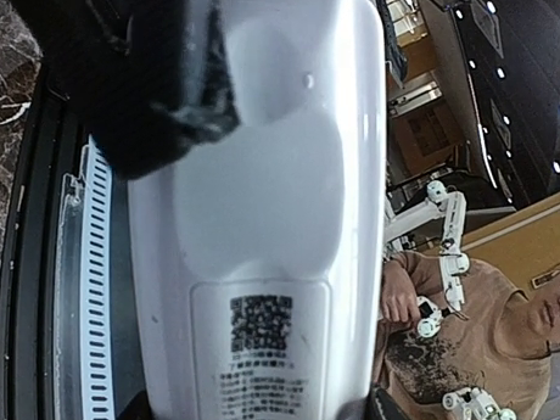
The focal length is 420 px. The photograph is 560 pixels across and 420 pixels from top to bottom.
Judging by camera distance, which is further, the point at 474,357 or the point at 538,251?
the point at 538,251

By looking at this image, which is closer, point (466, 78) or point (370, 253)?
point (370, 253)

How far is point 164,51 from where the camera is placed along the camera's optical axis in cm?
4.9

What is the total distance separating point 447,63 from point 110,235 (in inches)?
202.03

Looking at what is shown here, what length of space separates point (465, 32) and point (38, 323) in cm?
554.4

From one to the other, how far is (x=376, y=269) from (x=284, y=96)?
0.124ft

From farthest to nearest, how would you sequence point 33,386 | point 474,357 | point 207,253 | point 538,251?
point 538,251 > point 474,357 > point 33,386 > point 207,253

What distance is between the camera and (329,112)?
69 mm

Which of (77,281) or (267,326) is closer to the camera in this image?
(267,326)

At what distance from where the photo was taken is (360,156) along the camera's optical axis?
0.073 meters

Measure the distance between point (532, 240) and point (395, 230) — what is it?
5.983ft

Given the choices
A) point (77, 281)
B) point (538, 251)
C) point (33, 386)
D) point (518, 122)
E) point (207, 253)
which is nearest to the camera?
point (207, 253)

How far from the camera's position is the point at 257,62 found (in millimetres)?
66

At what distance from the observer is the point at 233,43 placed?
6.5 centimetres

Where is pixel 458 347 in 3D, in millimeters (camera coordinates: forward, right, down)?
(848, 401, 309)

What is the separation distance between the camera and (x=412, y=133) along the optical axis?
4915mm

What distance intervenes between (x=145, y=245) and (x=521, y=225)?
2.809 metres

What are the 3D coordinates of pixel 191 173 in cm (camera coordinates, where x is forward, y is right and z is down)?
(6.9, -1.5, -0.6)

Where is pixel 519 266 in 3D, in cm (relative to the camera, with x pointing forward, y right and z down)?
(236.2, 152.7, 37.0)

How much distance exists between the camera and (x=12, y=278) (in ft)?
1.029

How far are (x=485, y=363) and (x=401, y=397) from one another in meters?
0.203

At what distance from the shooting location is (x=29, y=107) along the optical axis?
15.47 inches

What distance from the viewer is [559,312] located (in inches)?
28.60
